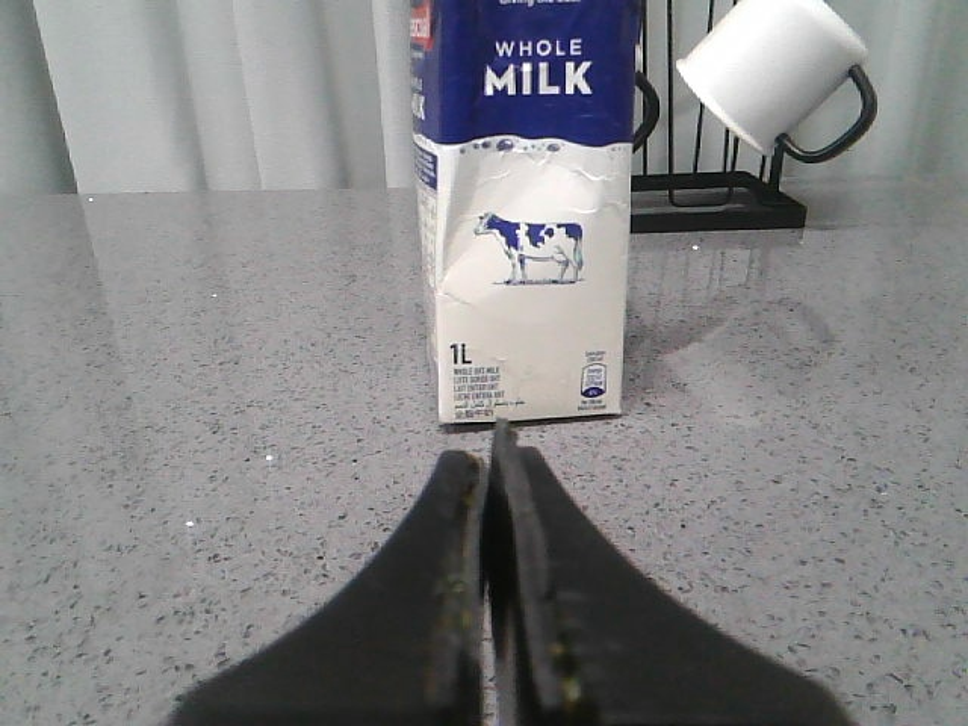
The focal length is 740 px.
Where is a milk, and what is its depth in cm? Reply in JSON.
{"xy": [522, 83], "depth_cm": 24.6}
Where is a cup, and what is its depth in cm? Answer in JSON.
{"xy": [772, 61], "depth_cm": 46.6}
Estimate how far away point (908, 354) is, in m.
0.350
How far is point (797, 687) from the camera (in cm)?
6.0
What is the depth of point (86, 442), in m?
0.299
